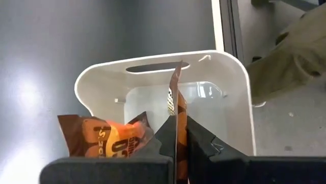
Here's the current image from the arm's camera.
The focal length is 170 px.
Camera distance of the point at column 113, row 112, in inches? 7.3 inches
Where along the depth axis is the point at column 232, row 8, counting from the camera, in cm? 19.4 centimetres
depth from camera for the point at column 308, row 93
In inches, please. 32.0 inches
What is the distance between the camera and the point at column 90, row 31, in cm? 22.8 centimetres
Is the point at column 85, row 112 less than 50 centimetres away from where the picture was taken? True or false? true
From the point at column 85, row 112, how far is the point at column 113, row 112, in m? 0.059 metres
